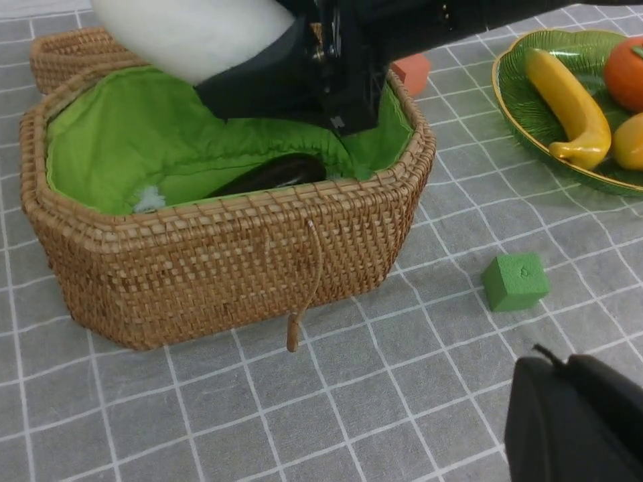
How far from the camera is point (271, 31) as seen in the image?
0.302 m

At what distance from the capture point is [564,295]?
51.9cm

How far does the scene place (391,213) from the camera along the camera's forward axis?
401mm

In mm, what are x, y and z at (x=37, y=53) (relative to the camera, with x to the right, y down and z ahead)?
(-257, -169, 553)

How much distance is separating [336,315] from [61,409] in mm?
205

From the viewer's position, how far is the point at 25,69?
0.626 m

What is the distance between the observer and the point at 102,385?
41.8 cm

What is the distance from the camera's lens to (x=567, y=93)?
0.611m

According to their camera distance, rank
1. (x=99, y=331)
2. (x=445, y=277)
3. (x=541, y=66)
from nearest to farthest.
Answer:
(x=99, y=331), (x=445, y=277), (x=541, y=66)

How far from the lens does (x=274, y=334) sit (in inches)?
18.02

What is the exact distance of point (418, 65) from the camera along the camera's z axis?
0.621 meters

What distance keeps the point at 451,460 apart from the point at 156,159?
322mm

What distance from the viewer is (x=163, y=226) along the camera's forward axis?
34.7cm

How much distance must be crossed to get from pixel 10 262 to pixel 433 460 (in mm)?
350

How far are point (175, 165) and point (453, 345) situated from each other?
26.8 centimetres

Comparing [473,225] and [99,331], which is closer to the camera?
[99,331]

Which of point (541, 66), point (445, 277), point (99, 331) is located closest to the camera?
point (99, 331)

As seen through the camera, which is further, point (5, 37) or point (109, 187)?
point (5, 37)

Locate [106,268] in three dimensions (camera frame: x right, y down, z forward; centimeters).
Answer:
(-12.2, 1.5, 34.4)

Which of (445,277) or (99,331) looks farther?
(445,277)

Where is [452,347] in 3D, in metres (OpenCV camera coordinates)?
(0.103, 0.083, 0.473)

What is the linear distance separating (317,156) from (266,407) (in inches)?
8.38

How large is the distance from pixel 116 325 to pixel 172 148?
16.4cm
